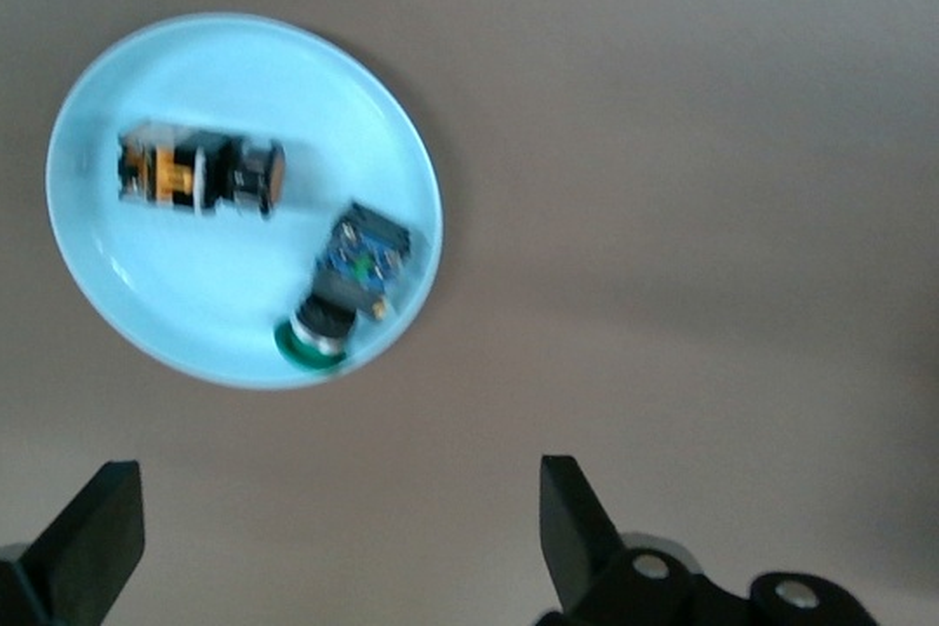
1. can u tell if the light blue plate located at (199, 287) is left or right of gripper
left
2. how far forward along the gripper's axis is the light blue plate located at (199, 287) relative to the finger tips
7.3 in
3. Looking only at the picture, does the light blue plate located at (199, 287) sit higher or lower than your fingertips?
higher
